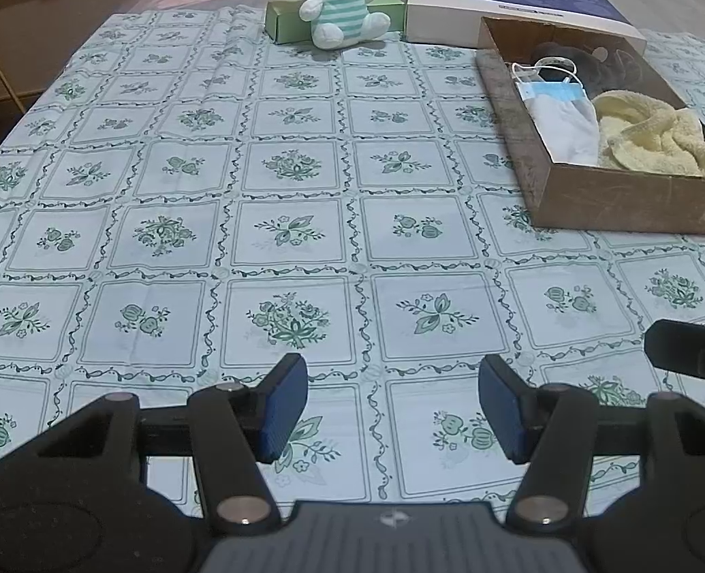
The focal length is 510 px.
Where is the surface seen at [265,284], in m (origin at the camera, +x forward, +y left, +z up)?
(0.353, 0.061, 0.001)

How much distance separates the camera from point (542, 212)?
1.277ft

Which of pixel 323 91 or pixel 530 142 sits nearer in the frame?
pixel 530 142

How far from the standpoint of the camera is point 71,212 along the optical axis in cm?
39.9

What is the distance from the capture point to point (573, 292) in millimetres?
353

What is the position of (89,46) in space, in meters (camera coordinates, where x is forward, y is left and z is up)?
(0.617, 0.396, 0.339)

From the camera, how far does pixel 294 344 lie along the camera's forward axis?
0.323m

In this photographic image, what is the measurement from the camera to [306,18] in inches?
23.00

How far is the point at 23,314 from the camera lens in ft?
1.060

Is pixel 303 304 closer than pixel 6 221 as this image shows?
Yes

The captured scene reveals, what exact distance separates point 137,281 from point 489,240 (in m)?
0.271

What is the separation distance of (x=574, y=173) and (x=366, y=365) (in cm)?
21.6

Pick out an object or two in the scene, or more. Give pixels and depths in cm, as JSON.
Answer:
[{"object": "green box", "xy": [285, 17], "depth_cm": 61.5}, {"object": "cloth-covered bed", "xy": [299, 231], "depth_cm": 39.1}]

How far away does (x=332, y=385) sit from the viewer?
305mm

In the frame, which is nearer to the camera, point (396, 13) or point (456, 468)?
point (456, 468)

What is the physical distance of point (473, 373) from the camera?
1.022ft

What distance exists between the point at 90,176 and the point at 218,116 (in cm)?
14.9

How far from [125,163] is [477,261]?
1.089 feet
